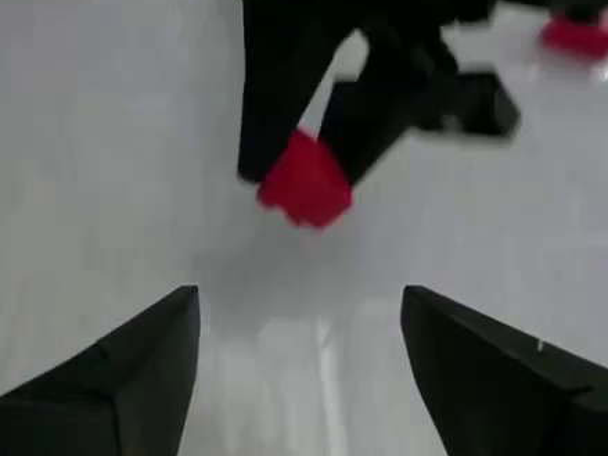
What depth would a depth sensor at the camera report for the spot at pixel <294, 259>? Measure in mm. Tell me briefly. I'd say 302 mm.
From the camera, how far is the spot at pixel <407, 54>? Measure in mm. Tell me briefly. It's about 188 mm away.
I wonder if the spot at pixel <254, 154> is further away from the camera than the spot at pixel <535, 298>. Reply YES or NO. NO
Out of the spot at pixel <371, 101> and the spot at pixel <251, 291>, which one is the farther away? Tell me briefly. The spot at pixel <251, 291>, by depth.
